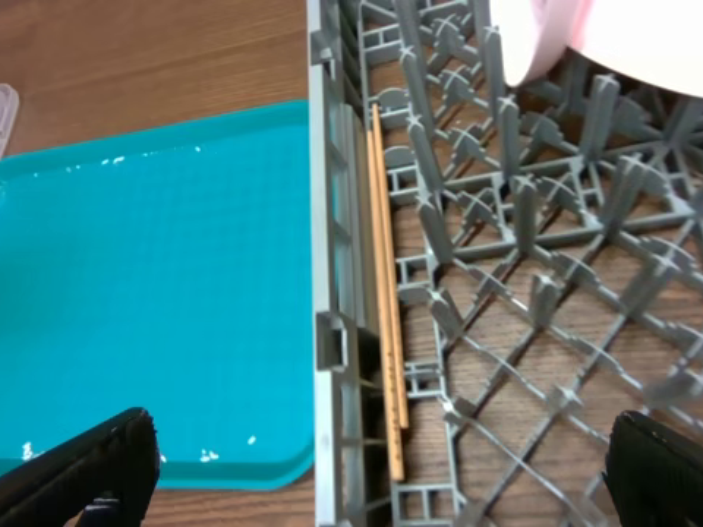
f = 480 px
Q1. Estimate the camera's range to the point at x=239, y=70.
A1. The distance from the camera to the point at x=239, y=70 is 468 millimetres.

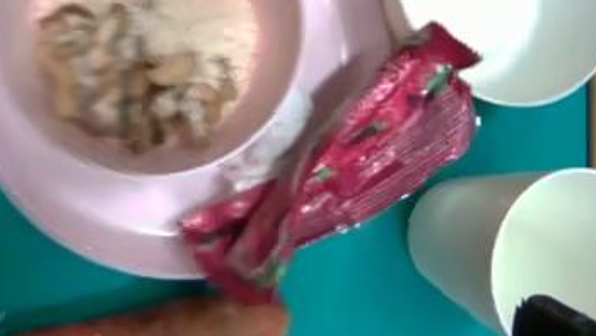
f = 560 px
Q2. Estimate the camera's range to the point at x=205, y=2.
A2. The distance from the camera to the point at x=205, y=2 is 239 millimetres.

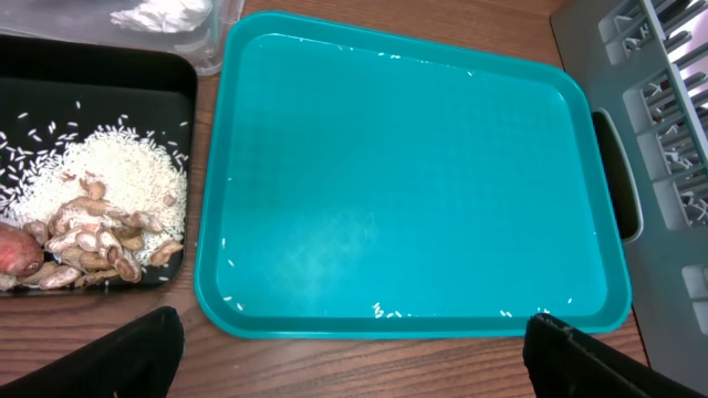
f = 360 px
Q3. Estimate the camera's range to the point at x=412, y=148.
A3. The distance from the camera to the point at x=412, y=148 is 361 millimetres.

